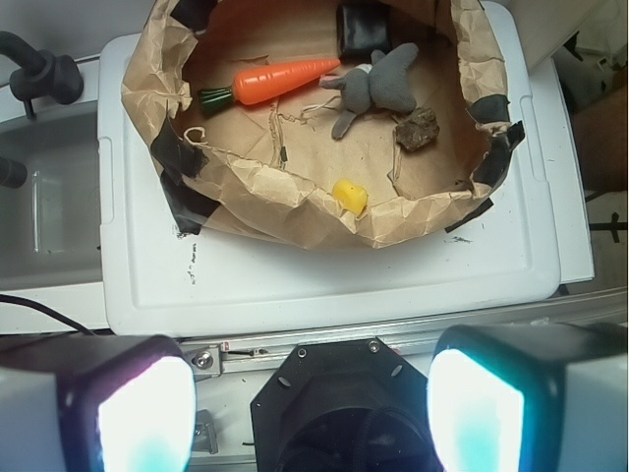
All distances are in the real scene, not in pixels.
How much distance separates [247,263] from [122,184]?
0.140 metres

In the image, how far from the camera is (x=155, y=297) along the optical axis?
0.289 meters

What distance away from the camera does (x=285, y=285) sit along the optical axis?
0.288 metres

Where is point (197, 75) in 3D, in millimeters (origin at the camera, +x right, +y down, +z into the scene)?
(-93, -151, 289)

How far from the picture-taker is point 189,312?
0.942 ft

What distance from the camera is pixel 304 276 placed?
288 millimetres

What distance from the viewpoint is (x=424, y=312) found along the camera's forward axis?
285 mm

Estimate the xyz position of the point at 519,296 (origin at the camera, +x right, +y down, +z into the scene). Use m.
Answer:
(0.202, 0.051, 0.286)

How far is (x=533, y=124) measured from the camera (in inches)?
11.69

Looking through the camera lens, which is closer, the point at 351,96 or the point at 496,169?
the point at 496,169

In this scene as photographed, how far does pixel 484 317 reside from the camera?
0.287 metres

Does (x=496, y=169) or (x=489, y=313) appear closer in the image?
(x=496, y=169)

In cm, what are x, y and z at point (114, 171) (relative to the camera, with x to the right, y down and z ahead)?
(-17.4, -6.5, 29.8)

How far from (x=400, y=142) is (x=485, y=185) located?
105 millimetres

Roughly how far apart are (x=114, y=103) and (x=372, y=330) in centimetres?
32.3

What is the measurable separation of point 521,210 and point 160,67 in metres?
0.322

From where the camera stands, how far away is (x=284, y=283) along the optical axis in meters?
0.288

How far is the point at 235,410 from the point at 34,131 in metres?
0.349

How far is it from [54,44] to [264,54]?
0.215 meters

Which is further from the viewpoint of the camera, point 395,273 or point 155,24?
point 395,273

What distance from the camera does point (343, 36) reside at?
0.909 feet
